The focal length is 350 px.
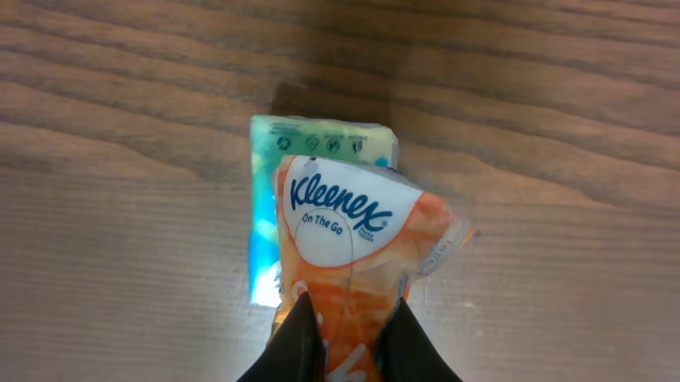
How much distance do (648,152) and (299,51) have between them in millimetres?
155

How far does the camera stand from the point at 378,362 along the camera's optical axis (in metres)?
0.064

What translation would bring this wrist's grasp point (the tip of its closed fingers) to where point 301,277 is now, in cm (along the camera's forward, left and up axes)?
(-1.4, 0.9, 1.4)

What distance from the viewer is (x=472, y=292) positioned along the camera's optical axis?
0.534 ft

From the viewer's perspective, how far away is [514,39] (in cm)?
13.7

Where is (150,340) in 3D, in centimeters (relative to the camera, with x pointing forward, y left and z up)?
(16.8, 9.4, -7.3)

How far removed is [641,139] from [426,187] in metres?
0.094

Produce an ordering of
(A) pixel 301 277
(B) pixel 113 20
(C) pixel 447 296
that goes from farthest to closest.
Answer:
(C) pixel 447 296
(B) pixel 113 20
(A) pixel 301 277

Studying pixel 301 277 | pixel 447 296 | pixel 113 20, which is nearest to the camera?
pixel 301 277

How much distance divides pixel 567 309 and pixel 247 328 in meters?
0.155

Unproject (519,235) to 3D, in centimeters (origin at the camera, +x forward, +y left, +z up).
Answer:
(15.6, -8.0, -2.0)

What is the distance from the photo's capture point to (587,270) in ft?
0.526

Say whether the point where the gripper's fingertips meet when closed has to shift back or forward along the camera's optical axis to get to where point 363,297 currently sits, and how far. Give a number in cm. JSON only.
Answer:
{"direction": "back", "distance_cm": 2.3}

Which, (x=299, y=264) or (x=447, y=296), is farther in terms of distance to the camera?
(x=447, y=296)

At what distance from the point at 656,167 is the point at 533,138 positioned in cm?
5.7

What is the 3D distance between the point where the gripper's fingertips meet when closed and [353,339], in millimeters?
25

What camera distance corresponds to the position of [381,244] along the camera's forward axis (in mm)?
76

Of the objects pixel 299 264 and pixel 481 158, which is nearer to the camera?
pixel 299 264

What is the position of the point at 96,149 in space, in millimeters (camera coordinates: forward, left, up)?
(146, 105, 18)

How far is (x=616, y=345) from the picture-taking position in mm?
170

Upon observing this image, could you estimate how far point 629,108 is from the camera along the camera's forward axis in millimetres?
143

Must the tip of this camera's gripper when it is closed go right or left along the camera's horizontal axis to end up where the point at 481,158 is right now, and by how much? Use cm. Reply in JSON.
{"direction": "right", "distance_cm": 6.1}

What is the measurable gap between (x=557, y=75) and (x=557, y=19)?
0.021 metres

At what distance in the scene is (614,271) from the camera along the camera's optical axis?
0.161m

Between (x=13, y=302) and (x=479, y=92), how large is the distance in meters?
0.234

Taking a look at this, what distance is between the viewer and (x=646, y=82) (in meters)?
0.141
